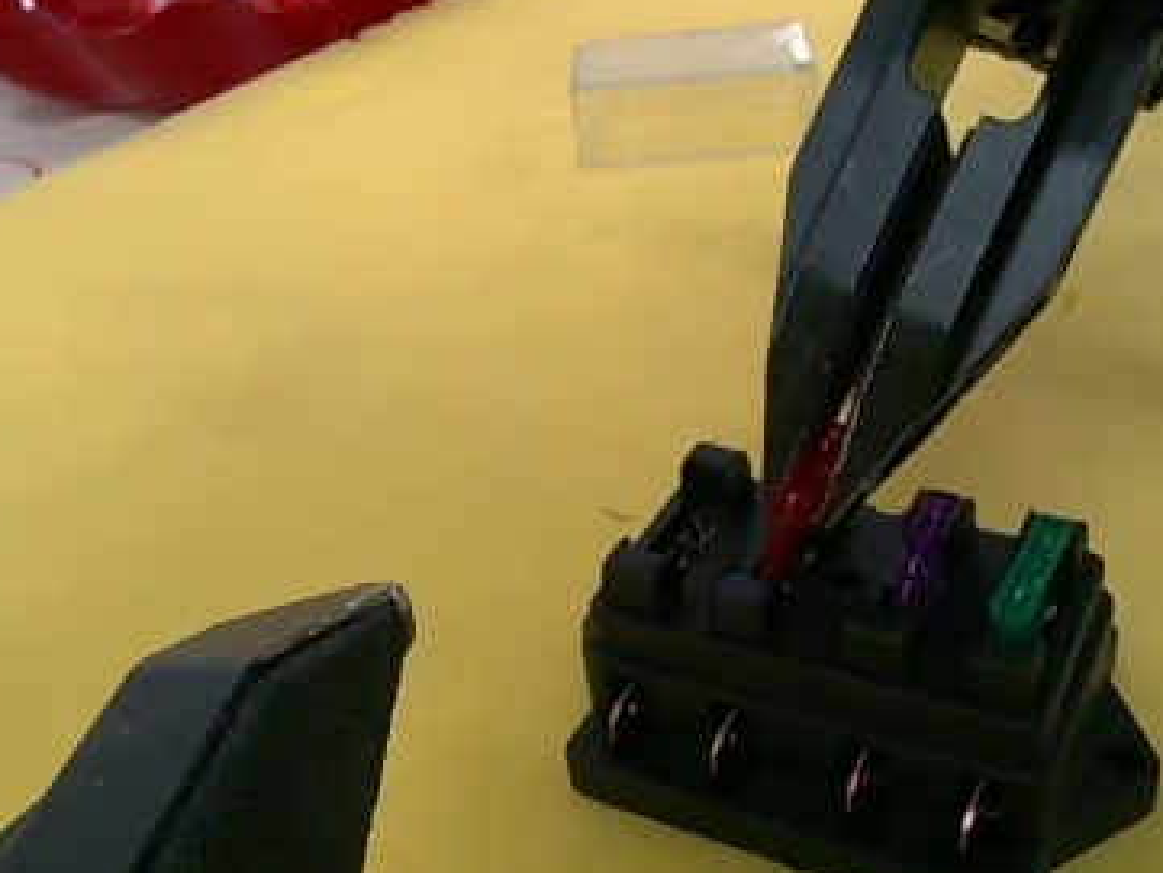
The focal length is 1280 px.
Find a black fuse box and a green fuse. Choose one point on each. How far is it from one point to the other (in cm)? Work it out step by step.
Black fuse box: at (832, 729), depth ~ 15.7 cm
Green fuse: at (1048, 536), depth ~ 15.5 cm
Gap in the image plane ~ 3.5 cm
Depth gap = 15.7 - 15.5 = 0.2 cm
Total distance = sqrt(gap in the image plane**2 + depth gap**2) = sqrt(3.5**2 + 0.2**2) = 3.5 cm
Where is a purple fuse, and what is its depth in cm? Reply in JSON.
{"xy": [932, 520], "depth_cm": 16.1}
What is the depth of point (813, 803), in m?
0.162
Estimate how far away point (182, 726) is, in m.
0.069
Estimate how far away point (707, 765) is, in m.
0.167
